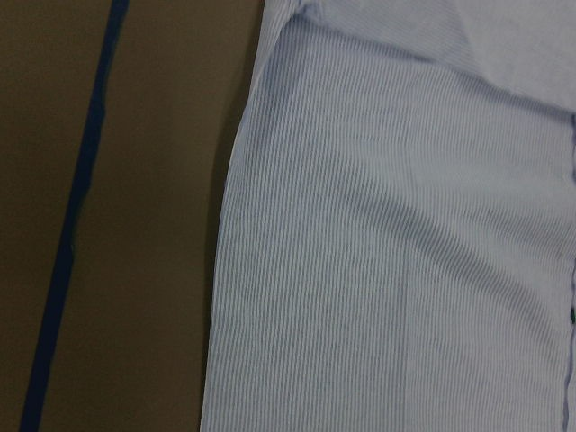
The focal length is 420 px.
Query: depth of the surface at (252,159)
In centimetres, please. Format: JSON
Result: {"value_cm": 25.8}
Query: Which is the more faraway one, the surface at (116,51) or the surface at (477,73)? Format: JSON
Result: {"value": "surface at (477,73)"}
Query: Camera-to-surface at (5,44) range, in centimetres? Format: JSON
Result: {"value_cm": 24.0}
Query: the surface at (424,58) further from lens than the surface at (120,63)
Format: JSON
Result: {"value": true}
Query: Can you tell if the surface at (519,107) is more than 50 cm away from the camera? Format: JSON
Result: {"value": false}
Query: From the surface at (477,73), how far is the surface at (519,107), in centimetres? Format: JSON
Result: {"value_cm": 4.1}
